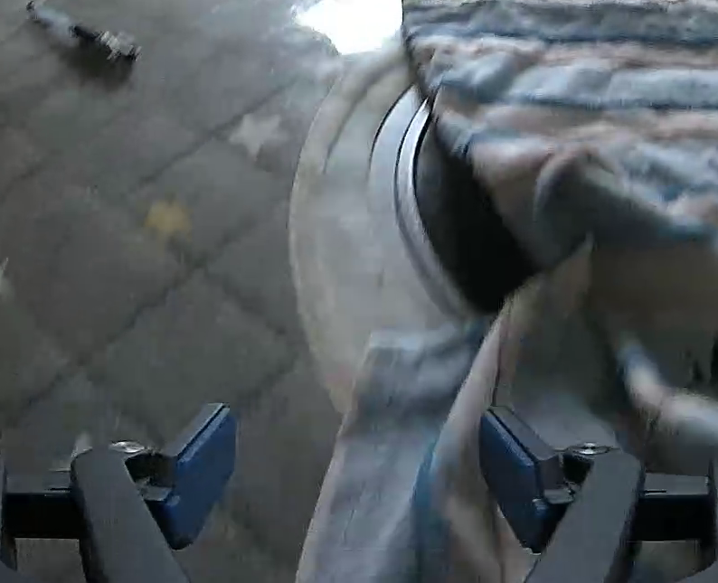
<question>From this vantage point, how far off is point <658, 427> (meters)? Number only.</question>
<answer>0.17</answer>
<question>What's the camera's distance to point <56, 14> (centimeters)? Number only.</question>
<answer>38</answer>
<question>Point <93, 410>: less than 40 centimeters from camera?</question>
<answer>Yes.</answer>
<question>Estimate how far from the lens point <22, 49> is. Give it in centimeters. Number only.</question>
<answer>36</answer>
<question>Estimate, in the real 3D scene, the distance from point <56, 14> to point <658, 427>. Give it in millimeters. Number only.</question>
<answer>409</answer>
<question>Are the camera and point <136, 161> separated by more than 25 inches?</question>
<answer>No.</answer>
